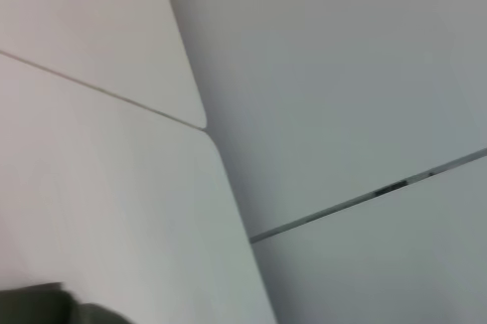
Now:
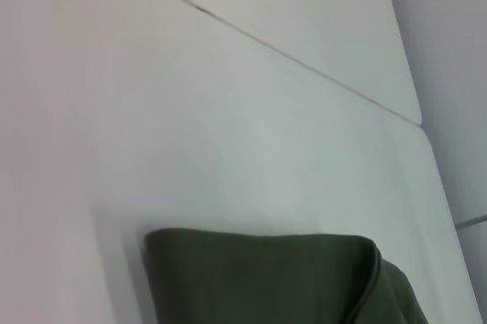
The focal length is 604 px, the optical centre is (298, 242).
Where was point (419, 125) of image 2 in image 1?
[203, 129]
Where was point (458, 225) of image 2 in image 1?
[253, 238]
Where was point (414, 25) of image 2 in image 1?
[193, 14]
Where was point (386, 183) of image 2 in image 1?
[151, 201]
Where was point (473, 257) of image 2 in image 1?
[272, 273]
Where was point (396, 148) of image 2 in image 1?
[168, 157]
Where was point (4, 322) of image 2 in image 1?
out of view
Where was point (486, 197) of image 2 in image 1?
[281, 207]
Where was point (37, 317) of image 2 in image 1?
out of view
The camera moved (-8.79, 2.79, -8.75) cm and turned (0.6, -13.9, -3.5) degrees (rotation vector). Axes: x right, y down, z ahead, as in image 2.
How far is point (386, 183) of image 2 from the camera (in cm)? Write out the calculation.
In image 1: (151, 201)
Lens distortion: small
Corrected for the turn = (151, 201) rotated by (-0.6, 13.9, 3.5) degrees = (303, 204)
Parallax in x = 303 − 386 = -83 px
Pixels from centre = 303 − 298 = 5 px
Depth = (focal length × move right − pixels from centre × move ahead) / parallax = (604 × (-8.79) − 5 × (-8.75)) / (-83) = (-5309.16 − (-43.75)) / (-83) = -5265.41 / (-83) = 63.4 cm
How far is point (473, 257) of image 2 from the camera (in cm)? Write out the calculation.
In image 1: (272, 273)
Lens distortion: small
Corrected for the turn = (272, 273) rotated by (-0.6, 13.9, 3.5) degrees = (418, 283)
Parallax in x = 418 − 473 = -55 px
Pixels from centre = 418 − 298 = 120 px
Depth = (focal length × move right − pixels from centre × move ahead) / parallax = (604 × (-8.79) − 120 × (-8.75)) / (-55) = (-5309.16 − (-1050)) / (-55) = -4259.16 / (-55) = 77.4 cm
